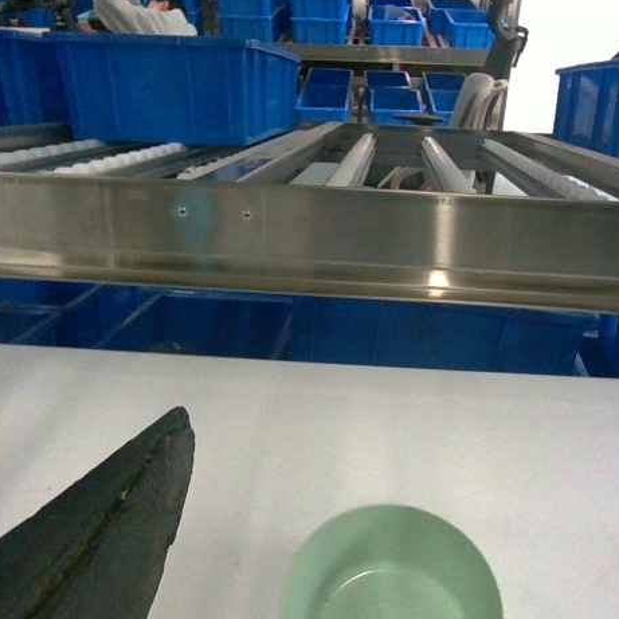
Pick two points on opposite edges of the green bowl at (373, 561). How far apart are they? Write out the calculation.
True span ~ 11.4 cm
Opposite edges: (292, 561), (485, 561)
Span in the image = 485 - 292 = 193 px
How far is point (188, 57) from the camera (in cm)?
86.8
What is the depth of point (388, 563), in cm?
35.9
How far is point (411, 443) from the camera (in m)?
0.462
